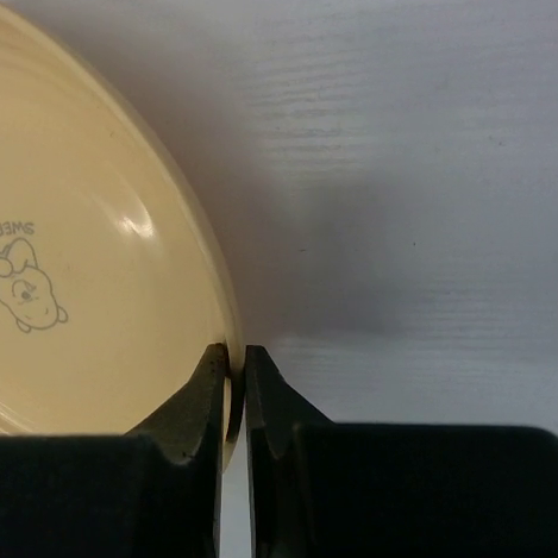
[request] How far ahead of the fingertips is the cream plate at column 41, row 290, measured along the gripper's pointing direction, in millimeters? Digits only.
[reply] 35
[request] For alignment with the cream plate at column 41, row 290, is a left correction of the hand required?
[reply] yep
